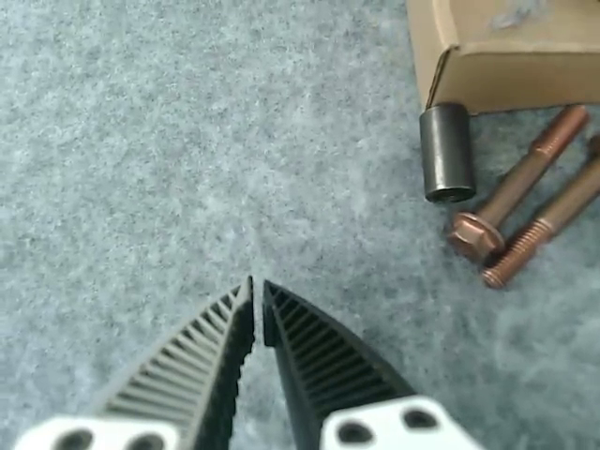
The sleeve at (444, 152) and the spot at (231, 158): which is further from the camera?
The spot at (231, 158).
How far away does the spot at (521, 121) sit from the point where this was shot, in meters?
0.169 meters.
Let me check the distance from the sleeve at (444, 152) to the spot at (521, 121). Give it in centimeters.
4.2 centimeters.
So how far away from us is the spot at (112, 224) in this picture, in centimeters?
17.8 centimeters.
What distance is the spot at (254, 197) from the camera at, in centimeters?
17.2 centimeters.
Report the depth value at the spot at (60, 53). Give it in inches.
8.2 inches.
